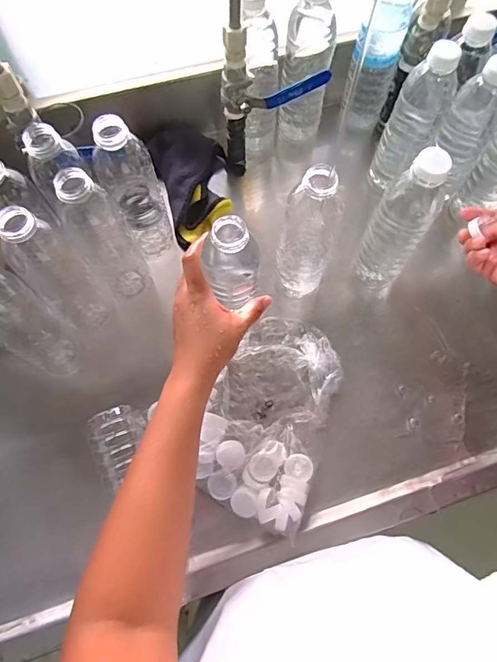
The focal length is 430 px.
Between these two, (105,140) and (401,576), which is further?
(105,140)

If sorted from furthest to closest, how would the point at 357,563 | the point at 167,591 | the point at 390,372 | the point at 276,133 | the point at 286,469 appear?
the point at 276,133 > the point at 390,372 > the point at 286,469 > the point at 357,563 > the point at 167,591

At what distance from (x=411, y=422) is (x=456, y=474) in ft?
0.24

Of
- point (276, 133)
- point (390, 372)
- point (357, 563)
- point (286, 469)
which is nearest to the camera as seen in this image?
point (357, 563)

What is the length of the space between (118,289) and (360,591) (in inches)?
17.10

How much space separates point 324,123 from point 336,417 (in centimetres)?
48.7

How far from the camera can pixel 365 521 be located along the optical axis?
0.48 metres

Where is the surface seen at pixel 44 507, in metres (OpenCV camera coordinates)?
(-0.246, 0.214, 0.525)

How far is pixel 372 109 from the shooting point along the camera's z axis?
2.153 ft

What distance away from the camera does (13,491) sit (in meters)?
0.51

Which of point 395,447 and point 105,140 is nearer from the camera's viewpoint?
point 105,140

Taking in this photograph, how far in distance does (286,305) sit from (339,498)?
0.25 m

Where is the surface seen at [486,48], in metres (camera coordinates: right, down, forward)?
(0.268, -0.318, 0.488)

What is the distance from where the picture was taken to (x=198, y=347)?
41.0 centimetres

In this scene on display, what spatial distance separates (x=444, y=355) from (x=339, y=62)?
45.9 centimetres

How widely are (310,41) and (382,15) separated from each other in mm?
127

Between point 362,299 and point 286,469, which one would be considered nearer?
point 286,469

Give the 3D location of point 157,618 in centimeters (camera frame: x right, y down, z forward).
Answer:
(-6.8, 21.4, 32.3)

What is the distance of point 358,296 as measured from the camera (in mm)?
587

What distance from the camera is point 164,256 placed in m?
0.60

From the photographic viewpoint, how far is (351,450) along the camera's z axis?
1.690 ft

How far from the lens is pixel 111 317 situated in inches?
22.43

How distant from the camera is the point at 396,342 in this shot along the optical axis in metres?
0.56
